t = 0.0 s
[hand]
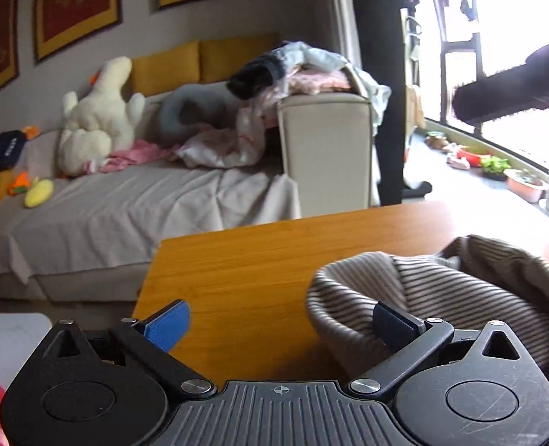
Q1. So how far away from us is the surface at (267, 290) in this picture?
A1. 26.3 centimeters

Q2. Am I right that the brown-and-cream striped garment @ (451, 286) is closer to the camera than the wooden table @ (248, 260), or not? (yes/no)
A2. Yes

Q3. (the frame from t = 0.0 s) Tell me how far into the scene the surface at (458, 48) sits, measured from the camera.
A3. 216.0 centimeters

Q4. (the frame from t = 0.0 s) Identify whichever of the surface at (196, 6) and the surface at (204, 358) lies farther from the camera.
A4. The surface at (196, 6)

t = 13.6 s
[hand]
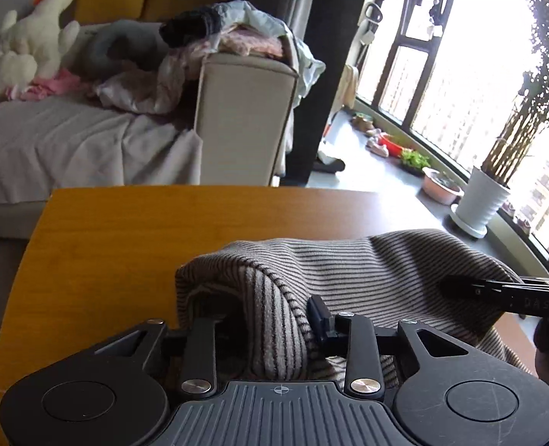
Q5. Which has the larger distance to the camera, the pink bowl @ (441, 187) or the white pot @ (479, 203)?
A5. The pink bowl

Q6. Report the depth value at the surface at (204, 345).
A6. 7.8 centimeters

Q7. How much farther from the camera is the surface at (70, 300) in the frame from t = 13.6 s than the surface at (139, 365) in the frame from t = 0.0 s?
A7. 12.1 centimeters

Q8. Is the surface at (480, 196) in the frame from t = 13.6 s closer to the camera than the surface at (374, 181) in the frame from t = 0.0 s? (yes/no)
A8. No

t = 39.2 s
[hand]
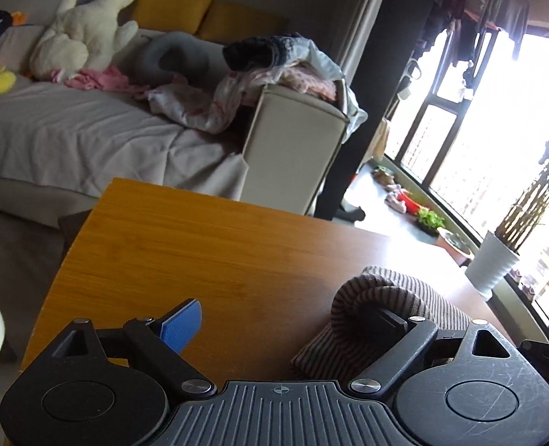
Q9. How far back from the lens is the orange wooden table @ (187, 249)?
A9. 26.7 centimeters

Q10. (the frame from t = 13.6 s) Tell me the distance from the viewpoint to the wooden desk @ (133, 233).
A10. 27.2 centimeters

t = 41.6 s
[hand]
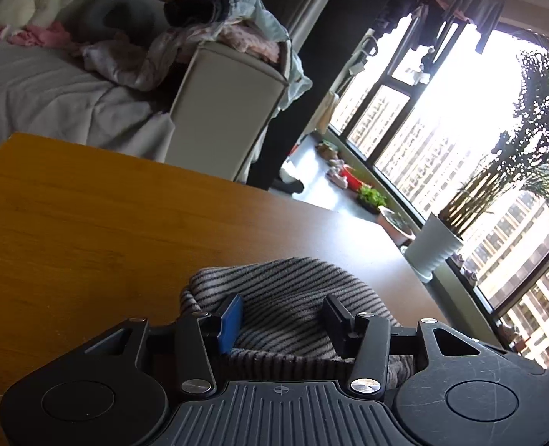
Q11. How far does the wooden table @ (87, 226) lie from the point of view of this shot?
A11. 19.0 centimeters

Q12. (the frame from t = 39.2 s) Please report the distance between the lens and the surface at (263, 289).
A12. 25.8 centimeters

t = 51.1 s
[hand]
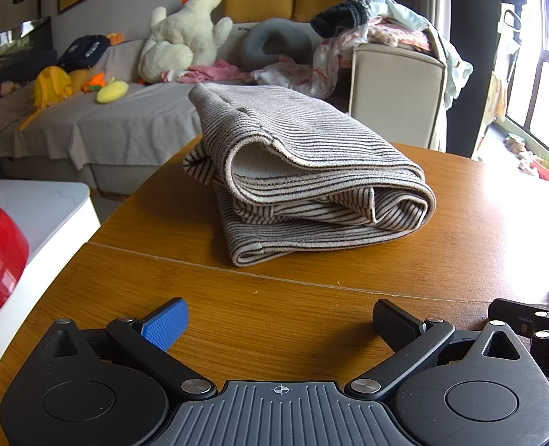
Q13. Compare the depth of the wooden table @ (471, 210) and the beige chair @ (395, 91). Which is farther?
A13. The beige chair

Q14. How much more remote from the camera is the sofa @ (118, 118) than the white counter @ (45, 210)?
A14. 44.9 centimeters

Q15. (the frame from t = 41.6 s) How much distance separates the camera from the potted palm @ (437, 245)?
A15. 160.3 centimeters

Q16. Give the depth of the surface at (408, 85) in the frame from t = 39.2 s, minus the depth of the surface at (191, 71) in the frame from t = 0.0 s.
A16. 27.2 centimeters

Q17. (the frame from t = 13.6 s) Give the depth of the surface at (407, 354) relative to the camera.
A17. 7.2 centimeters

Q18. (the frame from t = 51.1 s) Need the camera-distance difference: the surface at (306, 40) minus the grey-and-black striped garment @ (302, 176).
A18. 87.8 centimeters

